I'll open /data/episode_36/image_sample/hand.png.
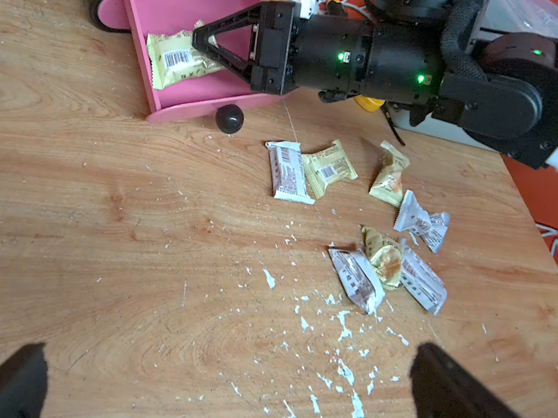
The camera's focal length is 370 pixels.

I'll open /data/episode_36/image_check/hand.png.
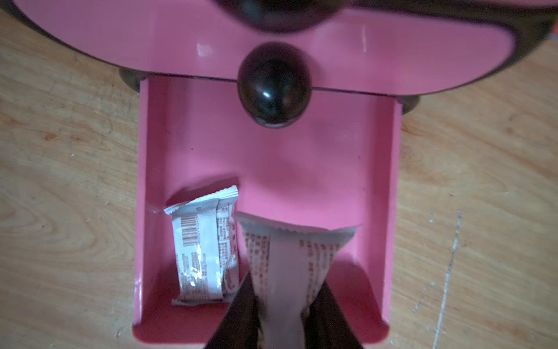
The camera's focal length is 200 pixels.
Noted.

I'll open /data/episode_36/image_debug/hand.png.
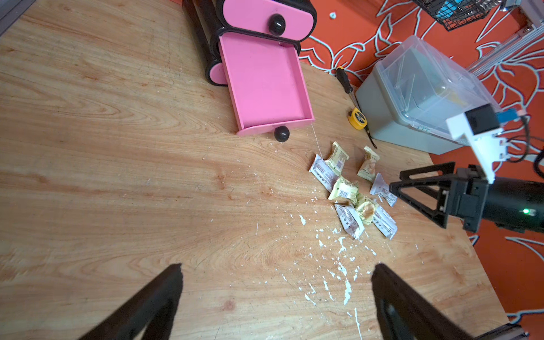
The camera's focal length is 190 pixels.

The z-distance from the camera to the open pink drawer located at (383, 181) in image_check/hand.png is 15.1 cm.
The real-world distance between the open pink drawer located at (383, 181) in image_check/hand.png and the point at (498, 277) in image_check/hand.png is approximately 16.0 cm.
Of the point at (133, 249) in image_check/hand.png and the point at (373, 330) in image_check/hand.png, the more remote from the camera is the point at (133, 249) in image_check/hand.png.
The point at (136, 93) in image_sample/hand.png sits 36.8 cm from the camera.
